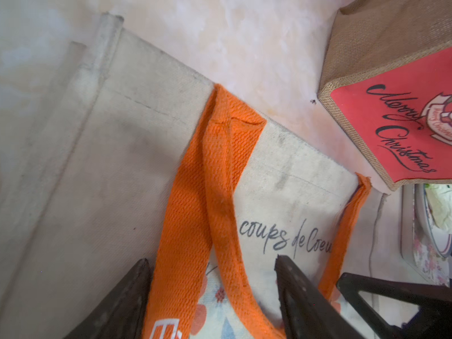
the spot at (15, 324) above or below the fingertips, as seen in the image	below
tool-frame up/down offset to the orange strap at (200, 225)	up: 0.7 cm
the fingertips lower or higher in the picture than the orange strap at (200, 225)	lower
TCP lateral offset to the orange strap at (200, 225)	left: 0.6 cm
